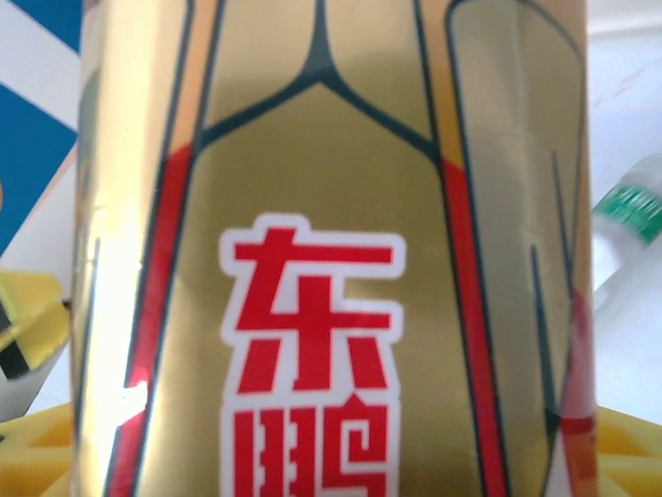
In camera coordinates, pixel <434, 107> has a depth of 0.061 m.
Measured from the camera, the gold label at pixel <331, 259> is 0.057 m away.
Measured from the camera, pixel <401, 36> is 0.061 m away.
